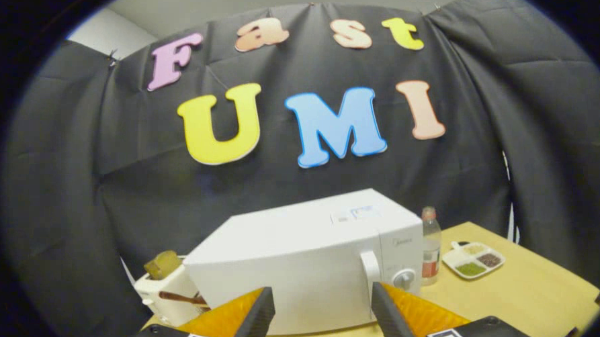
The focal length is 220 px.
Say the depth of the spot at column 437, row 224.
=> I'd say 39.5 centimeters.
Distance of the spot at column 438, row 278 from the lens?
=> 41.0 centimeters from the camera.
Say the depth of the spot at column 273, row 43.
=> About 84.5 centimeters from the camera.
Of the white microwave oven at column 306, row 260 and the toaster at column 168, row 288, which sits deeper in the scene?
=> The toaster is the farther one.
